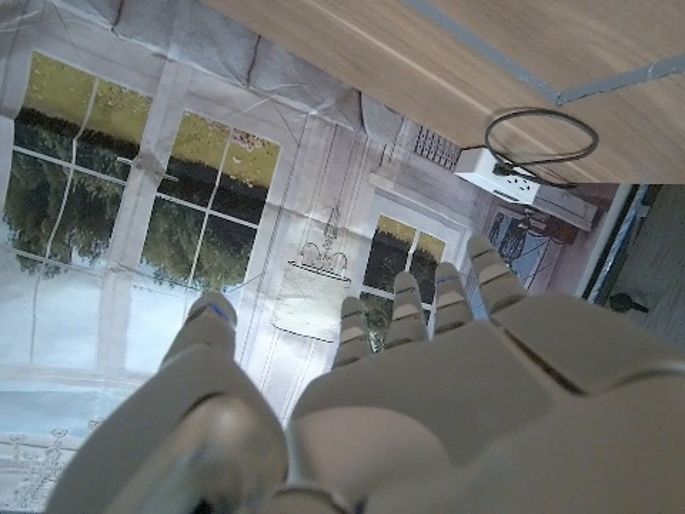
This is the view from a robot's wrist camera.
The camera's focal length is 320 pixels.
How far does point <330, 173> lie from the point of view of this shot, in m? 0.531 metres
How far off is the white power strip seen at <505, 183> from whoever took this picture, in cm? 55.3 centimetres
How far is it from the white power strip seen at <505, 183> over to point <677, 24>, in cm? 36.3 centimetres
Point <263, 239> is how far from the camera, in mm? 502 millimetres
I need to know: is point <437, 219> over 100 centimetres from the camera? no
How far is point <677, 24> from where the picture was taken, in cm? 19.8 centimetres
